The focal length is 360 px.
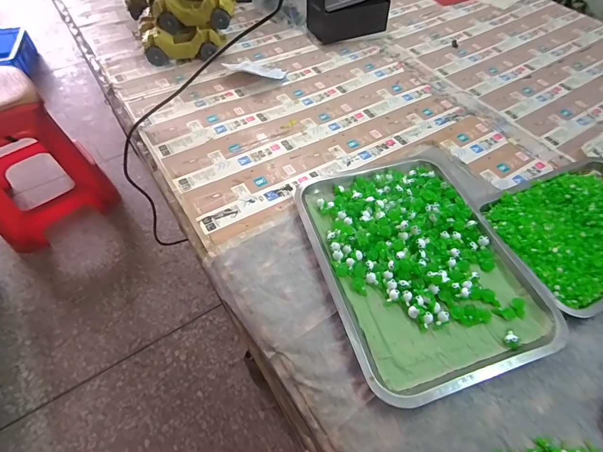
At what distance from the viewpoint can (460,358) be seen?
41.9 centimetres

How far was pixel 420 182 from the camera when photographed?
0.58 meters

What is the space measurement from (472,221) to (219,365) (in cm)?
87.9

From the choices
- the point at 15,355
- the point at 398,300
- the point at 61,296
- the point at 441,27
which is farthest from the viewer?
the point at 61,296

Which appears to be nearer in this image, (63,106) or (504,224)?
(504,224)

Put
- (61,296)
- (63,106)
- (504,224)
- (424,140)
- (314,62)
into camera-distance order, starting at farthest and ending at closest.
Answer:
(63,106) > (61,296) > (314,62) > (424,140) > (504,224)

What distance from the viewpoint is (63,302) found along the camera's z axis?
1251 mm

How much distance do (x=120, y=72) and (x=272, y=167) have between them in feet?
1.43

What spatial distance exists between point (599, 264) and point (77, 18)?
1240 millimetres

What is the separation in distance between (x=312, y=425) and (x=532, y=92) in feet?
2.56

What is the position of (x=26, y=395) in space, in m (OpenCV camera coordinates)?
(-0.785, 0.488, 1.089)

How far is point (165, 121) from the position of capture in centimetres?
68.6

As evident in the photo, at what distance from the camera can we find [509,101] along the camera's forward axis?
73.7 centimetres

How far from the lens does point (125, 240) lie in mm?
1383

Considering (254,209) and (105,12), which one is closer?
(254,209)

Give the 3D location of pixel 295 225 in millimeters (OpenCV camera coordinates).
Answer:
(-8, -1, 545)

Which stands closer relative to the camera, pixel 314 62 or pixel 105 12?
pixel 314 62

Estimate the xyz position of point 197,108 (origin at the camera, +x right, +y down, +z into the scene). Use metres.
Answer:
(-0.199, -0.227, 0.714)

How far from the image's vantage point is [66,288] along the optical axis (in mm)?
1281

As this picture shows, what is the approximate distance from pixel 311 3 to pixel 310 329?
0.76 m

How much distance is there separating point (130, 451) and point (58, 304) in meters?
0.56

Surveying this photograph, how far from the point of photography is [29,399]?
108.4 centimetres

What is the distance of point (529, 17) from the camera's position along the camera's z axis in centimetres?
96.7
